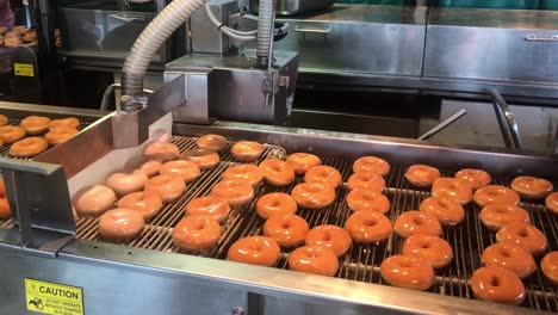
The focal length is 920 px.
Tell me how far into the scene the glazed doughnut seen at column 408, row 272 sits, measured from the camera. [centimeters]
Approximately 155 cm.
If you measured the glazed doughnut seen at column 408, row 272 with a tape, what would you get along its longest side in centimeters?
Around 9 cm long.
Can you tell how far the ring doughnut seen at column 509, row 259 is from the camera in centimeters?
About 160 cm from the camera.
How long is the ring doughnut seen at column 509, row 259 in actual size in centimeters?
Around 9 cm long.
